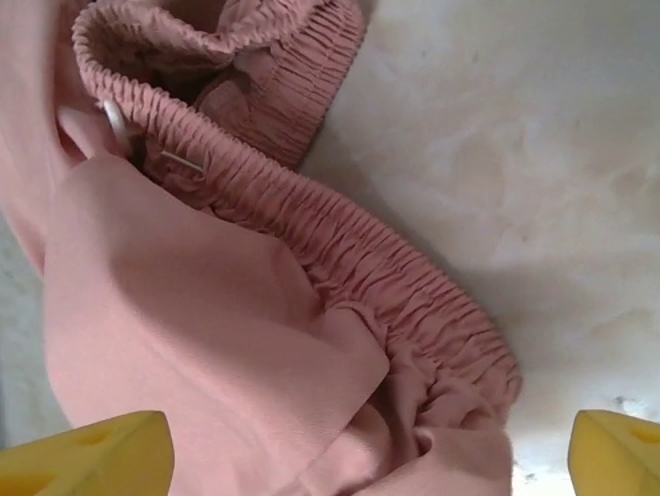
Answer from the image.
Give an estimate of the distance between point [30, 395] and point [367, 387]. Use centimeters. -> I'd say 52 cm.
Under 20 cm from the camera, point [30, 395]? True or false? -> False
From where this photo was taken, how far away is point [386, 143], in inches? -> It's 8 in away.
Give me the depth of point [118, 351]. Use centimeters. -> 16 cm, roughly.
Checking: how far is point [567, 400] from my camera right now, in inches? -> It's roughly 6 in from the lens.
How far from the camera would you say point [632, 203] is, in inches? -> Close to 6 in.
